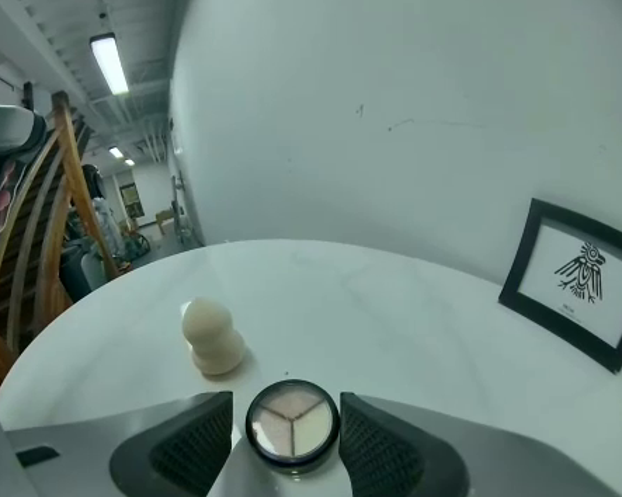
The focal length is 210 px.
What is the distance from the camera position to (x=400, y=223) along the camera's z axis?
13.00 inches

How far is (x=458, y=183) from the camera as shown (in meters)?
0.25

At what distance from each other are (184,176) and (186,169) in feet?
1.00

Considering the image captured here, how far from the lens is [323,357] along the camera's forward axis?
141 mm

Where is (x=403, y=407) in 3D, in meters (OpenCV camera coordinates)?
(0.040, 0.061, 0.068)

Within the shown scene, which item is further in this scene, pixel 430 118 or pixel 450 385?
pixel 430 118

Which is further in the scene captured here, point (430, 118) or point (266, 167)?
point (266, 167)

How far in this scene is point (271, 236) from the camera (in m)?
0.72

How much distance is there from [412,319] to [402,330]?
0.062 feet

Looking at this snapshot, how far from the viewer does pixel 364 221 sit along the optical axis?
1.286 ft

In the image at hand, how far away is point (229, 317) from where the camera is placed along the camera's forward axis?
5.04 inches

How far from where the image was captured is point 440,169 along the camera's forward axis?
0.26 m

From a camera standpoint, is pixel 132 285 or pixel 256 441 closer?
pixel 256 441

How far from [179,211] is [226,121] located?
2.95 metres

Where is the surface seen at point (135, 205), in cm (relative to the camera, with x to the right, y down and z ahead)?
(-332.8, -98.9, 333.5)

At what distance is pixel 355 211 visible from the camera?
1.324 ft

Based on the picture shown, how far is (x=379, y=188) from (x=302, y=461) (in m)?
0.36
